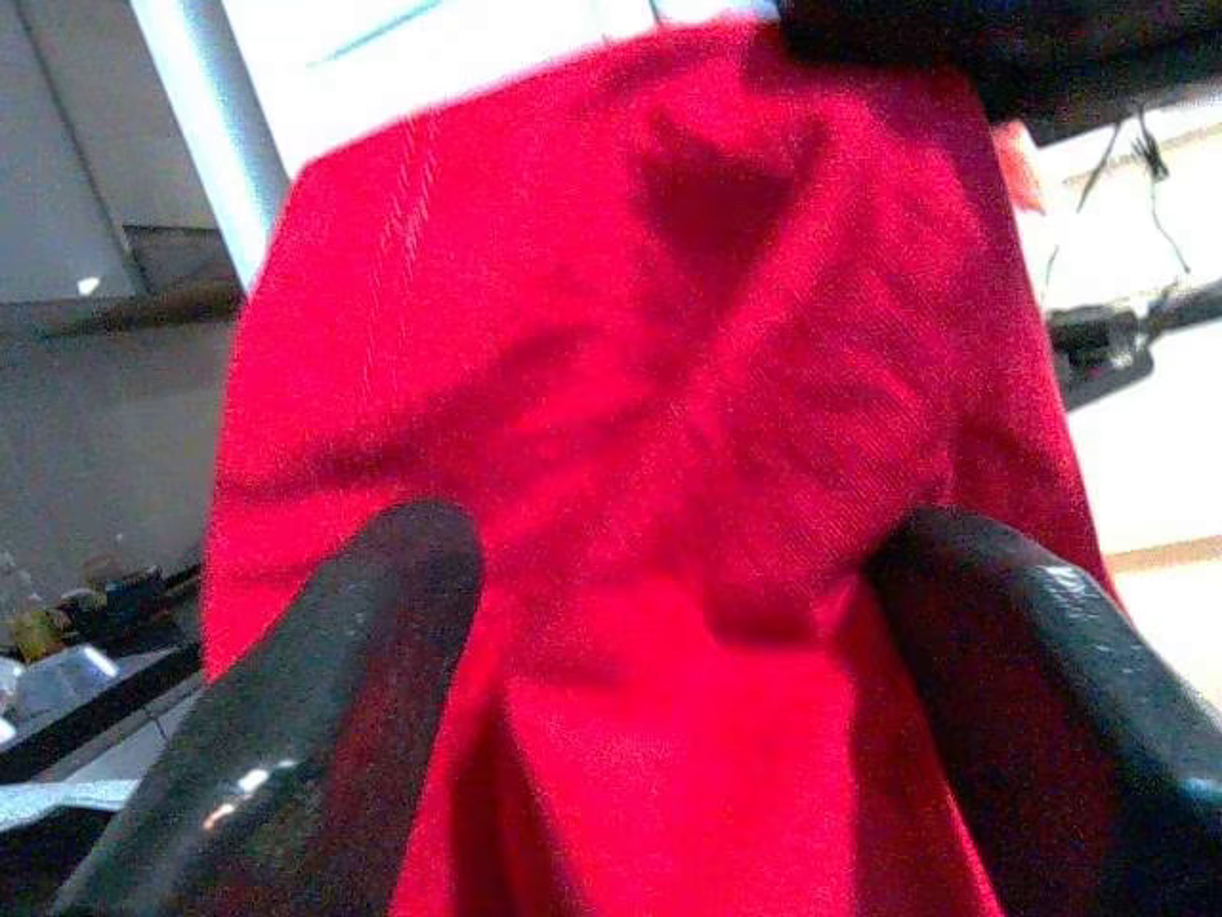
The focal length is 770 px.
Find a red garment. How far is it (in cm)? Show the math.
Location: (676, 304)
Edge pixels: (219, 468), (1078, 472)
Size in pixels = √((1078 - 219)² + (472 - 468)²) = 859 px
Physical size ≈ 11.4 cm
Distance = focal length × physical size / size in pixels = 770 × 11.4 / 859 = 10.2 cm
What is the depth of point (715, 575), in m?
0.094
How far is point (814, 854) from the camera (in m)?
0.082
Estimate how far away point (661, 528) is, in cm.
9.6
